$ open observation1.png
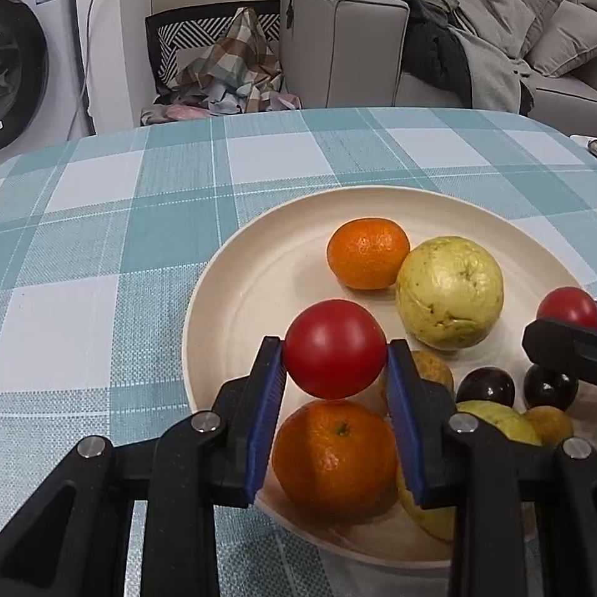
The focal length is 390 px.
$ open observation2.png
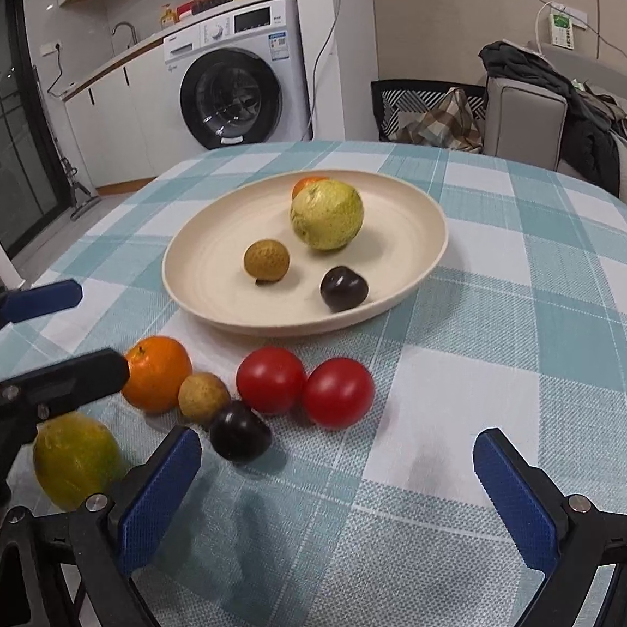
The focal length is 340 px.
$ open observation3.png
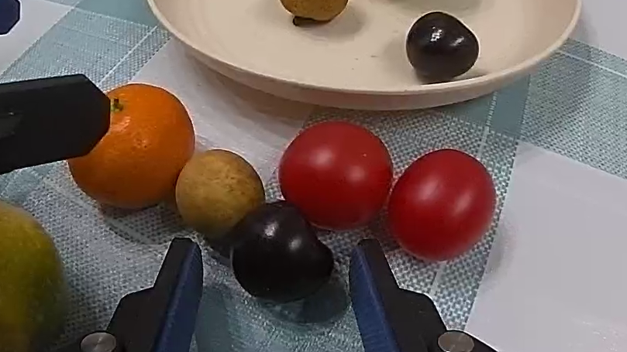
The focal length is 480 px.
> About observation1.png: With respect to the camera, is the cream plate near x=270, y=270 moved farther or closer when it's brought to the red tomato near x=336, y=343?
Closer.
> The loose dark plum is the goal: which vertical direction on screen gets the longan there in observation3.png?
Down.
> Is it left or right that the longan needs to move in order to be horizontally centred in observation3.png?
Right.
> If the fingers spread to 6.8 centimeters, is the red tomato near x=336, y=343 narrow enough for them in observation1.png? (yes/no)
Yes.
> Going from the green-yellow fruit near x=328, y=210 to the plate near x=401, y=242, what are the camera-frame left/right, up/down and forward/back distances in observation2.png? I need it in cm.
Right by 5.1 centimeters, down by 0.9 centimeters, forward by 3.5 centimeters.
